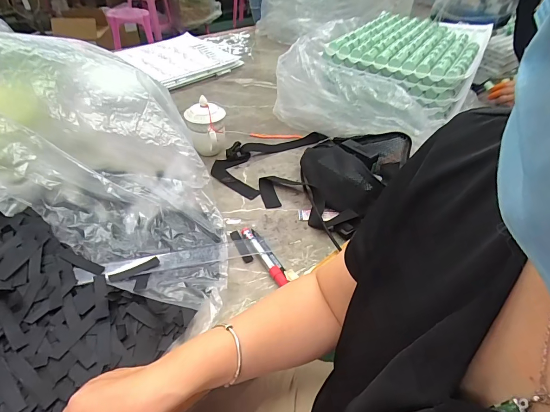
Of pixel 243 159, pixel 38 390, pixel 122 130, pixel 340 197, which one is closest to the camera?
pixel 38 390

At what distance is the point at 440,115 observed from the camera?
28.15 inches

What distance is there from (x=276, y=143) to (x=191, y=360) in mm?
596

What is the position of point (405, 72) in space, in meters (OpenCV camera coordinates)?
(0.276, -0.282, 0.711)

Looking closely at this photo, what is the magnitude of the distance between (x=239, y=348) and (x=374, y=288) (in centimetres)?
15.3

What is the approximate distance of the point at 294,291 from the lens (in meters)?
0.396

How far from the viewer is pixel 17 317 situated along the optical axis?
419 mm

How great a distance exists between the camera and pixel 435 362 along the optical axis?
212mm

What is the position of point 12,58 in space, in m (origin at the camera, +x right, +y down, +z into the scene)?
(-0.424, -0.240, 0.545)

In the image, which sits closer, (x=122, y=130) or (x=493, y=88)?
(x=122, y=130)

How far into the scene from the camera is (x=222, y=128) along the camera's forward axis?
74.5cm

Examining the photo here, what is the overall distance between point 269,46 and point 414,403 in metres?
1.554

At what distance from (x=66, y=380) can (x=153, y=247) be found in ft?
0.679

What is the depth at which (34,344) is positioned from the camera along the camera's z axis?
399mm

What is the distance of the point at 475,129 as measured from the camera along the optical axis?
0.244 metres

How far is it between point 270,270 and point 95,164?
52.2 cm

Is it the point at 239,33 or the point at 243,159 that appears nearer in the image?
the point at 243,159

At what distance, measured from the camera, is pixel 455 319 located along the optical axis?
0.211 m

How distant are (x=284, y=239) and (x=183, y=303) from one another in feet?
0.678

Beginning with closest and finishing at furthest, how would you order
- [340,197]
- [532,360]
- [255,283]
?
1. [532,360]
2. [255,283]
3. [340,197]

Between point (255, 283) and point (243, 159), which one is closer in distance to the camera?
point (255, 283)

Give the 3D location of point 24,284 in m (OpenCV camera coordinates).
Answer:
(-0.334, 0.104, 0.448)

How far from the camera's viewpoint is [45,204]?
1.770 ft
